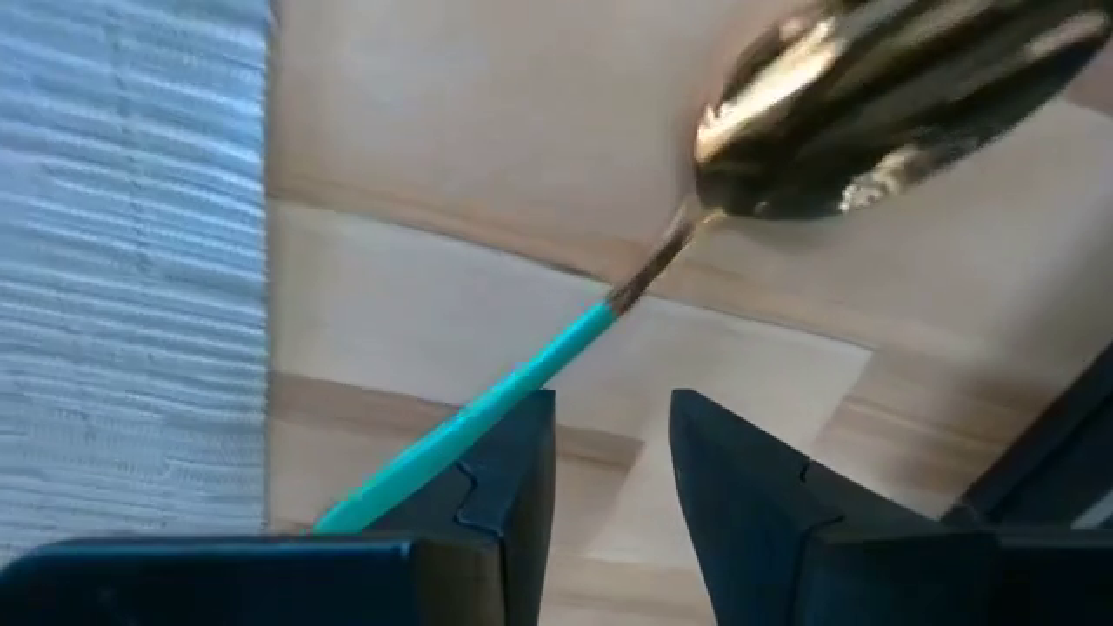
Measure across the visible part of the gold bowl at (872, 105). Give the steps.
True span ~ 5.0 cm
Edges: (700, 121), (1064, 87)
Apparent span = sqrt((1064 - 700)**2 + (121 - 87)**2) = 366 px
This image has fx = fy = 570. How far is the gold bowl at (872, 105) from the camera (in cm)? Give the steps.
Depth = focal length * true span / apparent span = 570 * 5.0 / 366 = 7.8 cm
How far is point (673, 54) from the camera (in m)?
0.080
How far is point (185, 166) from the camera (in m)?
0.086
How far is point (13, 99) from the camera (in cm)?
8.0
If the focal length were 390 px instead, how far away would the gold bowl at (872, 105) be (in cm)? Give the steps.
Depth = focal length * true span / apparent span = 390 * 5.0 / 366 = 5.3 cm
